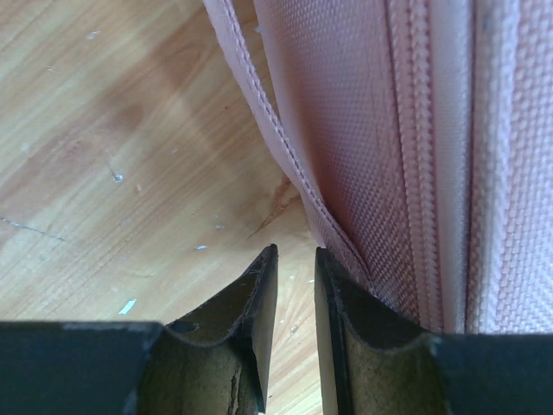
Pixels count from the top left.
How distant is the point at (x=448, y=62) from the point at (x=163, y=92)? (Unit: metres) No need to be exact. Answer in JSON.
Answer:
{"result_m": 0.09}
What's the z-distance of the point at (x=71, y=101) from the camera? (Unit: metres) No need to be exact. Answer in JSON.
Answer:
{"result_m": 0.12}
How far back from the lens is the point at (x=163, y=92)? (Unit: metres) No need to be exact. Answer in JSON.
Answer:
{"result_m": 0.12}
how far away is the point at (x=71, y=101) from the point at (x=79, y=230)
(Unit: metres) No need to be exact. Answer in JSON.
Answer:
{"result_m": 0.04}
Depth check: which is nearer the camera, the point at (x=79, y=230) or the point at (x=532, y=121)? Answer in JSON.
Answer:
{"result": "point at (x=532, y=121)"}
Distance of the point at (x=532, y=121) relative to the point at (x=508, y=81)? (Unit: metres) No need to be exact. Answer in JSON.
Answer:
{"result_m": 0.01}
